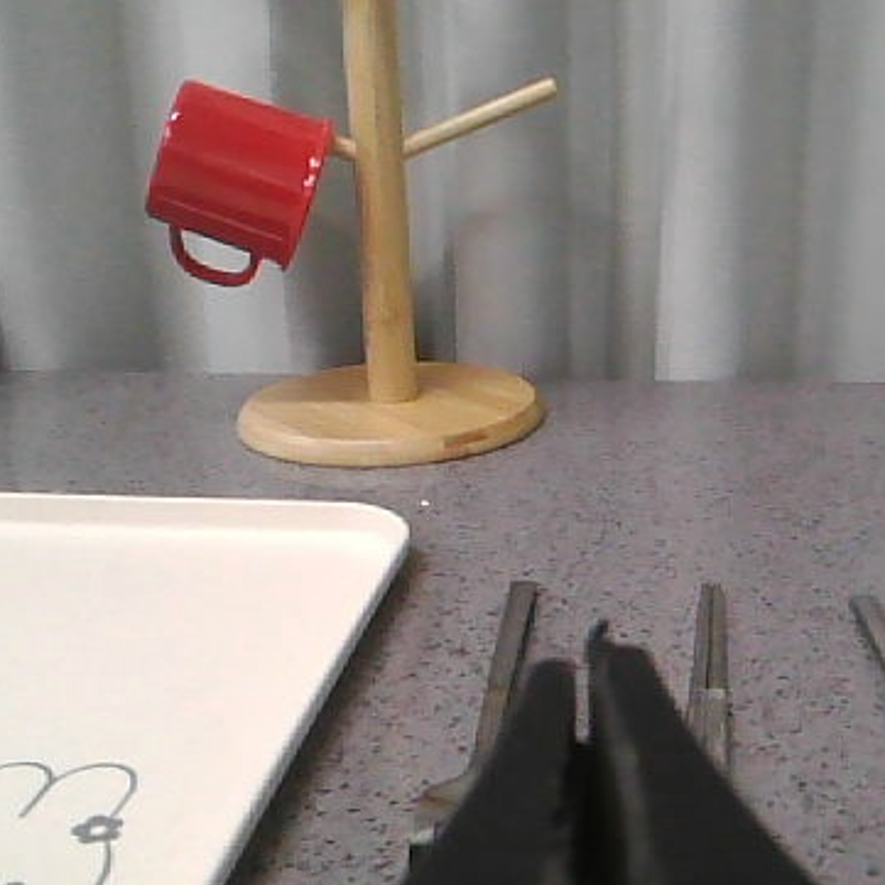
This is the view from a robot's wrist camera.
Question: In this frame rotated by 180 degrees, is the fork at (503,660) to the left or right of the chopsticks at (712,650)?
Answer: right

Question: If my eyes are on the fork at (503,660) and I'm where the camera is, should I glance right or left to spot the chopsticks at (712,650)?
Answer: right

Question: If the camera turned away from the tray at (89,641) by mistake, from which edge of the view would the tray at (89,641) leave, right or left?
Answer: left

